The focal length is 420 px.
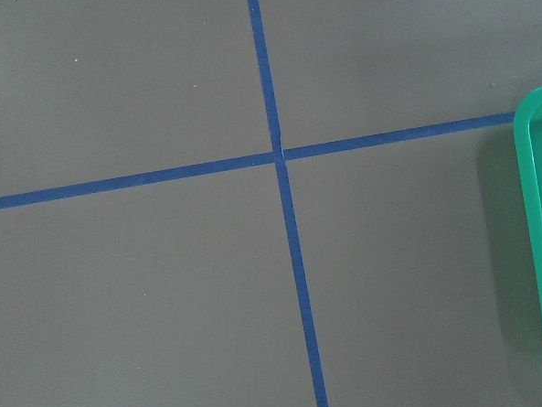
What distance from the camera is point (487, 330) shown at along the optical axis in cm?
39.0

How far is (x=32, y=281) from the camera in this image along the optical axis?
0.371 m

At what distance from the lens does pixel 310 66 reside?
383 mm

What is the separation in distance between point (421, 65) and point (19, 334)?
16.98 inches

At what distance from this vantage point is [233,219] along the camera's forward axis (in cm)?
38.0

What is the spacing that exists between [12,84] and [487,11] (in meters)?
0.435

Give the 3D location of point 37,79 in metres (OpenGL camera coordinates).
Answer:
(-0.204, 0.109, -0.372)

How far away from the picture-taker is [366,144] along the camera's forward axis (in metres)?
0.385

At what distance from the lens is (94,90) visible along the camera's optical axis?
37.4 centimetres

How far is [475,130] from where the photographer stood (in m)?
0.390

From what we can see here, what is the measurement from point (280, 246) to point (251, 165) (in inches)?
3.05

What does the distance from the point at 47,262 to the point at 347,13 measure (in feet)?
1.140

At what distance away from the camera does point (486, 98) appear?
0.391 meters

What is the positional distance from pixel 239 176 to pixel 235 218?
1.49 inches

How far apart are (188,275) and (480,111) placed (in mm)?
306

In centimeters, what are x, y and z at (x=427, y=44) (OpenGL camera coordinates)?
(14.4, 14.6, -38.9)

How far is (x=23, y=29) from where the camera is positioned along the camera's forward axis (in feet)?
1.219

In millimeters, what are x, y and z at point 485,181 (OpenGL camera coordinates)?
(199, 20, -390)

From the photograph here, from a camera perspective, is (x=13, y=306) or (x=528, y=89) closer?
(x=13, y=306)
